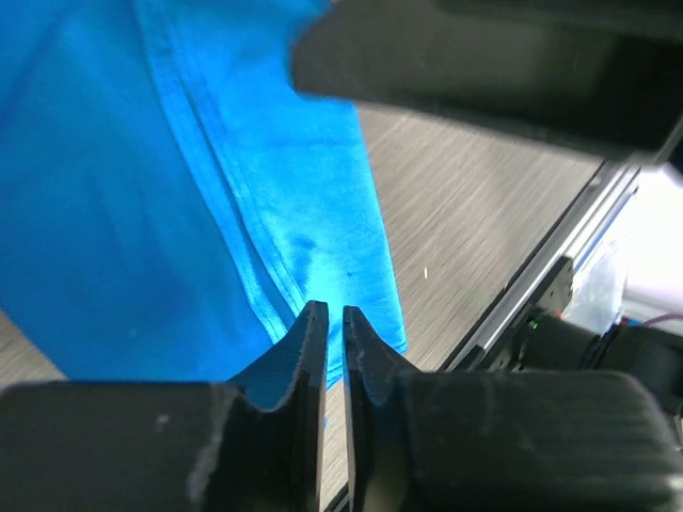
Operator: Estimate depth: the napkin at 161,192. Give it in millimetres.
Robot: ~152 millimetres
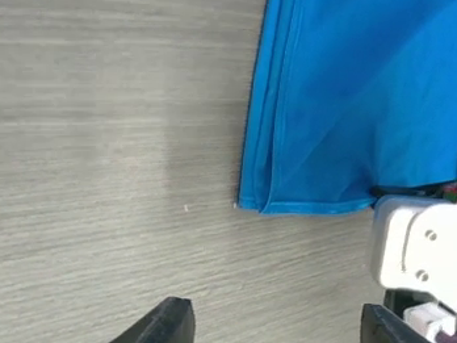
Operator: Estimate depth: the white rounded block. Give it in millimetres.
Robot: ~236 millimetres
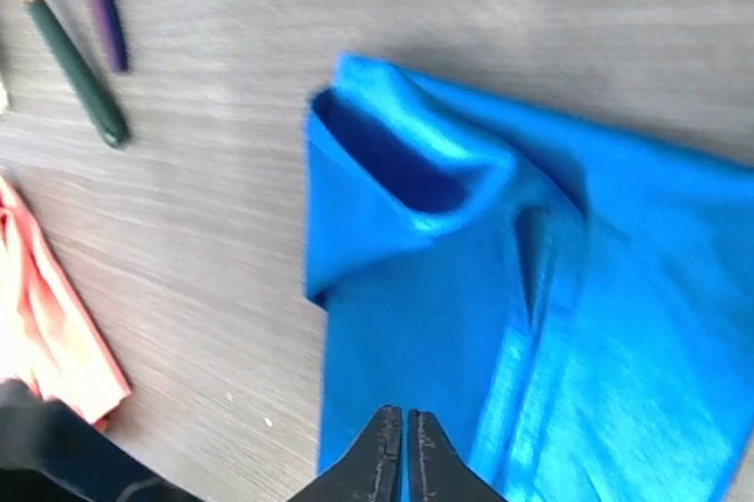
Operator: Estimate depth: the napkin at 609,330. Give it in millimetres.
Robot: ~180 millimetres
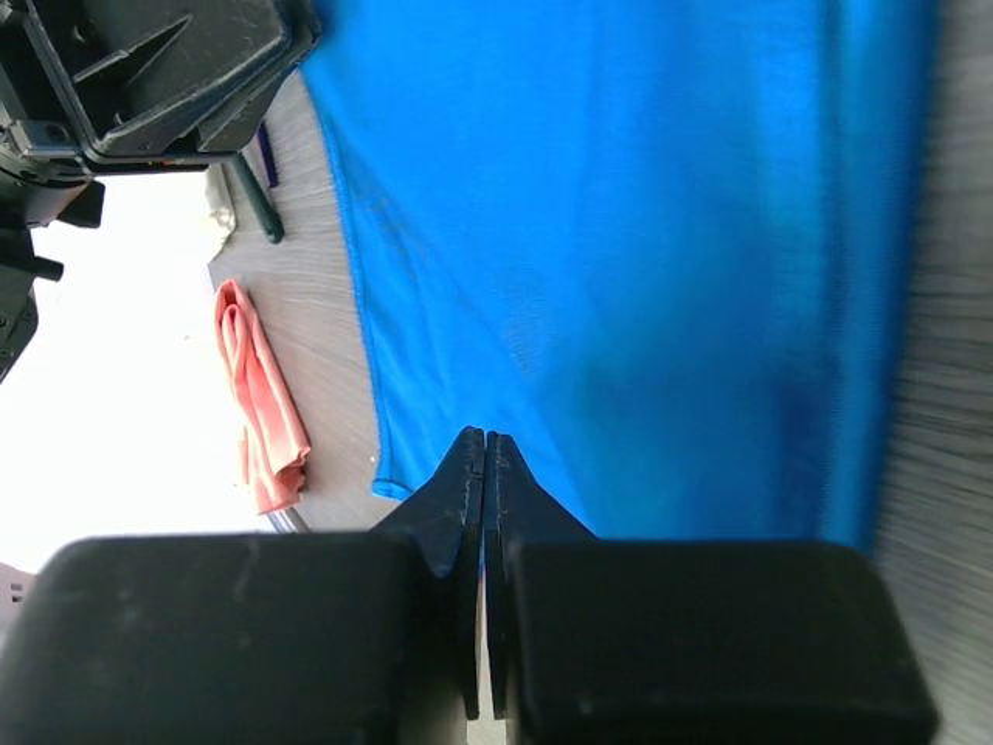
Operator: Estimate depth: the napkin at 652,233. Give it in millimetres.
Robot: ~136 millimetres
